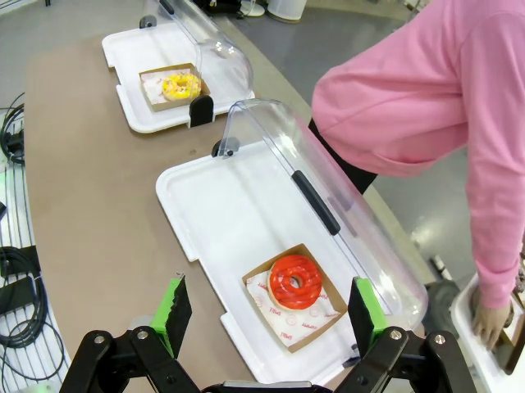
Could a parallel gripper set to 16cm close around the donut seen at 292,269? yes
